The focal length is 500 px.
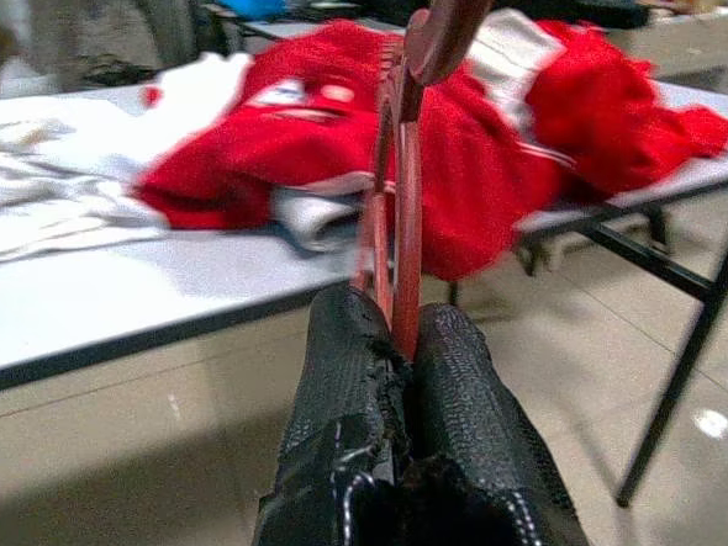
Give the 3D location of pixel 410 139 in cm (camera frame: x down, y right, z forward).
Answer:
(-2.3, 0.8, 8.7)

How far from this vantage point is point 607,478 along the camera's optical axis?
3.157ft

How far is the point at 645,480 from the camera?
37.76 inches

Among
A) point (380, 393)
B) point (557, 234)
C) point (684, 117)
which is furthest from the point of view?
point (684, 117)

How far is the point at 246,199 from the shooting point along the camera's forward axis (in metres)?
0.337

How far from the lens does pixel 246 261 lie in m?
0.325

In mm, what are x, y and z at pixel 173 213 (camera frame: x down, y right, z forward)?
(-42, -138, 357)

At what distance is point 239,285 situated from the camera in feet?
0.991

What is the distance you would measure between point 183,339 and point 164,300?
3.0 centimetres

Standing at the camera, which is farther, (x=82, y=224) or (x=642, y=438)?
(x=642, y=438)

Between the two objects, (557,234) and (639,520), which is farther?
(639,520)

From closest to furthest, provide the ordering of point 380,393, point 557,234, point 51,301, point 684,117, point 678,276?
point 380,393
point 51,301
point 557,234
point 684,117
point 678,276

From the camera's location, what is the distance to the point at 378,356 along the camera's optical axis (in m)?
0.069

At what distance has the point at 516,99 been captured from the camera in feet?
1.506

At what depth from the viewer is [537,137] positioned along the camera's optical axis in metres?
0.416

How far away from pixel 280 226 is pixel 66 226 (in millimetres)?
154

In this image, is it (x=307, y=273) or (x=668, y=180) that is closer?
(x=307, y=273)

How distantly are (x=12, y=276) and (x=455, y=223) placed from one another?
0.282 m

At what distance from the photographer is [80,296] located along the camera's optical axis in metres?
0.295

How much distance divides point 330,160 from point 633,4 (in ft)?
3.517

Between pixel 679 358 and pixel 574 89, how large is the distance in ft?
1.884

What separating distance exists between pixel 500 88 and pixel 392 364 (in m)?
0.463

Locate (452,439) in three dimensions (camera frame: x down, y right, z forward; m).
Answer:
(0.020, 0.010, 0.060)
